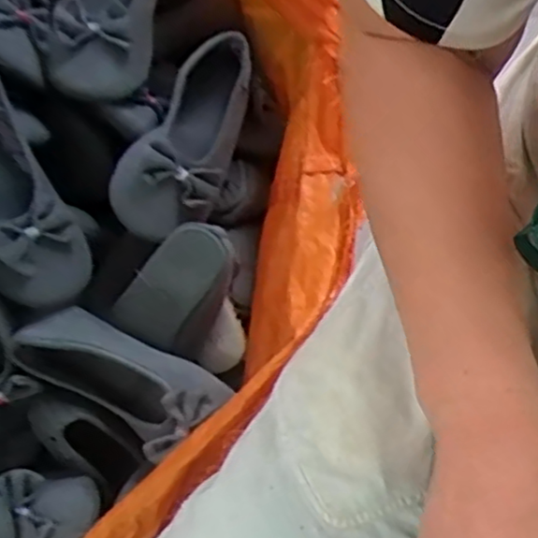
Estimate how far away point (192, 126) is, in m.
0.629
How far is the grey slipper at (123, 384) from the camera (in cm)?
60.5
